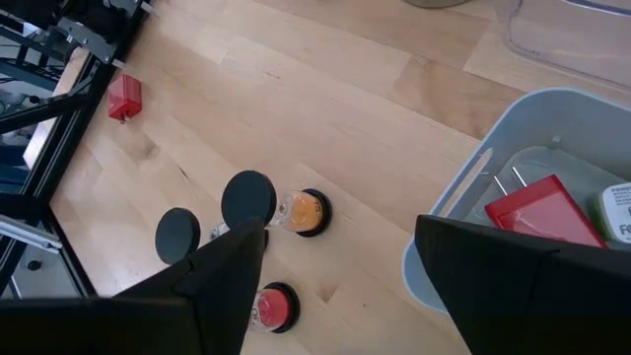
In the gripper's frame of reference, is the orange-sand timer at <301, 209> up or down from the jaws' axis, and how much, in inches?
2.7 inches down.
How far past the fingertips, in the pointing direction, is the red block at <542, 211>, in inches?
3.2 inches.
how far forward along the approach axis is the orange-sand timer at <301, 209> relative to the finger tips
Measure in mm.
152 millimetres.
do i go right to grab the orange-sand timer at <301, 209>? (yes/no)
No.
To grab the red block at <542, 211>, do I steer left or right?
Right.
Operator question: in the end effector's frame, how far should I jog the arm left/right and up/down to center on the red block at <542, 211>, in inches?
5.2 inches right / 1.3 inches down.
